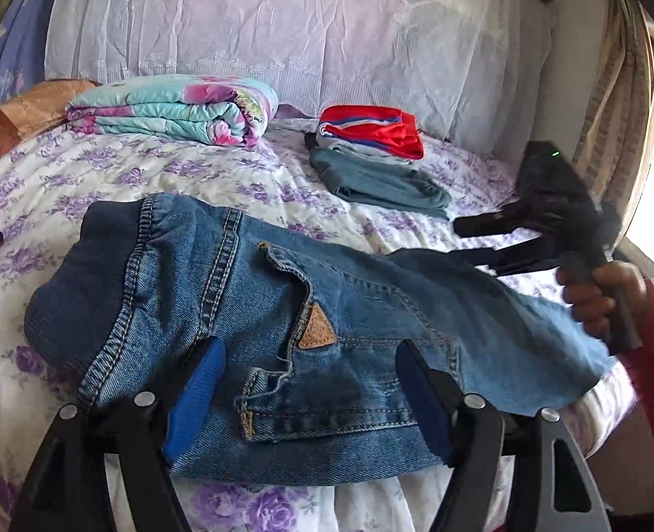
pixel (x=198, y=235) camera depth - 12.8 centimeters
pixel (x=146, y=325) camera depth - 8.8 centimeters
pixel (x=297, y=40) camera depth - 66.5 centimeters
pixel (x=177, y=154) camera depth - 35.6 centimeters
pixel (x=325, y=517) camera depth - 8.6 centimeters
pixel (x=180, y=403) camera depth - 6.6 centimeters
